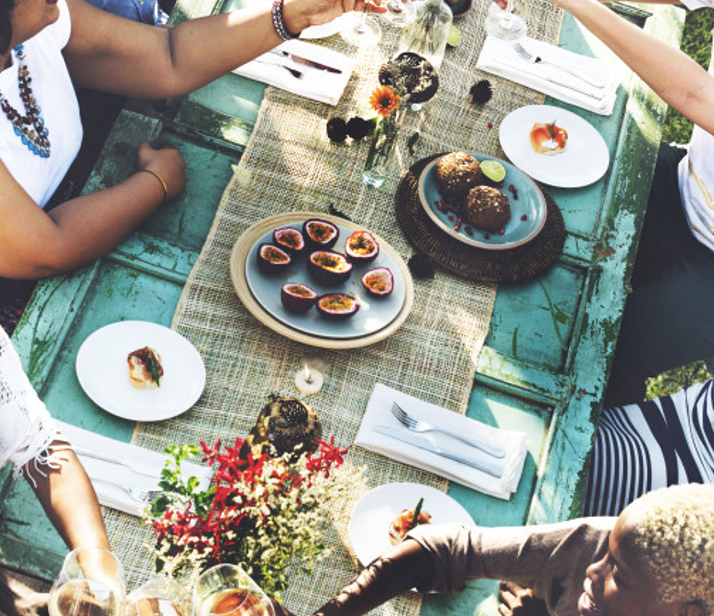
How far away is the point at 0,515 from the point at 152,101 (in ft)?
4.76

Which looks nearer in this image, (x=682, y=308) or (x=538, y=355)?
(x=538, y=355)

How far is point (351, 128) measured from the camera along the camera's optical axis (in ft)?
11.8

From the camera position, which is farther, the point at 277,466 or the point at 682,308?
the point at 682,308

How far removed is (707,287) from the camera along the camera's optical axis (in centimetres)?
412

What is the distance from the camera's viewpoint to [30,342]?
309 cm

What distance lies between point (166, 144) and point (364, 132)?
580 mm

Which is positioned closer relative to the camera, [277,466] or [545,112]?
[277,466]

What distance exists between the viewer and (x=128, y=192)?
3.32 metres

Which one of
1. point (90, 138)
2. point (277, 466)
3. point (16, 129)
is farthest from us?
point (90, 138)

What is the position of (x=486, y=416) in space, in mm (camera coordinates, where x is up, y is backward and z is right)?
(-281, -3236, 333)

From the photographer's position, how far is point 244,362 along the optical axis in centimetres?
314

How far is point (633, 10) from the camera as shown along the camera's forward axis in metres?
4.46

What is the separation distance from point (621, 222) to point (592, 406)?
0.72m

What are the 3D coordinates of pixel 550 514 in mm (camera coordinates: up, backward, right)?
(-506, -3071, 472)

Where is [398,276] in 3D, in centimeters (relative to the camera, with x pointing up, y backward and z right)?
(9, -336, 11)

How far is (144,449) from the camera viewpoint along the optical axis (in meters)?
2.92

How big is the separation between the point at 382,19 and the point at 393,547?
1.88 meters

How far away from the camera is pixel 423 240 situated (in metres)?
3.50

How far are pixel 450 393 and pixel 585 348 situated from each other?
0.44 m

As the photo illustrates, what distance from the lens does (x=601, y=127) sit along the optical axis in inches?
158

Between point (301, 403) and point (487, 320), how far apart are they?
0.65 meters

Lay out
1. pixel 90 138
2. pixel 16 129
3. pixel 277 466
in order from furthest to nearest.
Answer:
pixel 90 138, pixel 16 129, pixel 277 466
